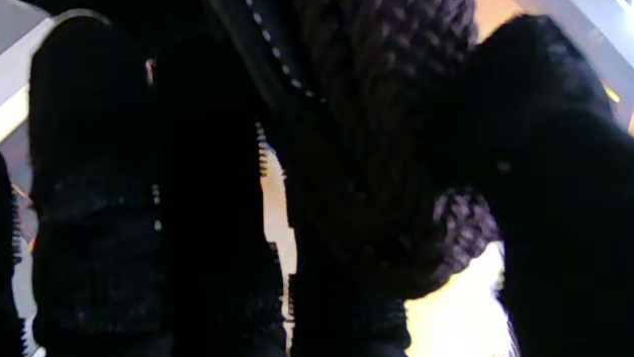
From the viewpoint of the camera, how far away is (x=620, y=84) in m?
1.021

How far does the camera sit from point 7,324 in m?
0.102

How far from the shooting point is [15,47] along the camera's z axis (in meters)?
0.422

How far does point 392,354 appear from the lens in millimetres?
123

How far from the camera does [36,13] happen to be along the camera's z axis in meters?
0.445

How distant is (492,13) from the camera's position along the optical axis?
2.879ft

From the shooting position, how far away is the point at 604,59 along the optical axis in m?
1.020
